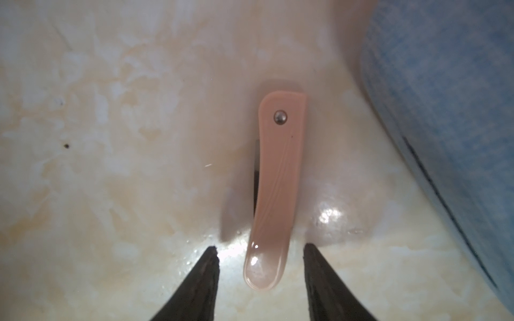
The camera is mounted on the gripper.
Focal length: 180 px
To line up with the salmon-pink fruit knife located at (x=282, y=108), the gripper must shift right.
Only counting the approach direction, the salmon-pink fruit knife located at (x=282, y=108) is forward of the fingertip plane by 2.4 centimetres.
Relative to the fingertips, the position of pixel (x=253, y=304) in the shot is lower.
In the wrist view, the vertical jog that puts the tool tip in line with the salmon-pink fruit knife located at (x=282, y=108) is 6.9 centimetres up.
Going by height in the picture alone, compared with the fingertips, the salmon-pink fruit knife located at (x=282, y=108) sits higher.
